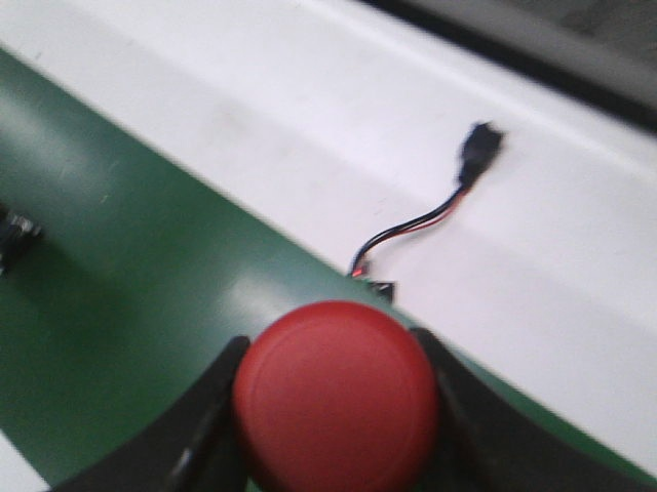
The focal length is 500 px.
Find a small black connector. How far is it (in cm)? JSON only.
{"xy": [482, 144], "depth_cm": 29.8}
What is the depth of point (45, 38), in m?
0.421
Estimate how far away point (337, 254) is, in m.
0.305
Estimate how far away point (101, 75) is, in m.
0.395
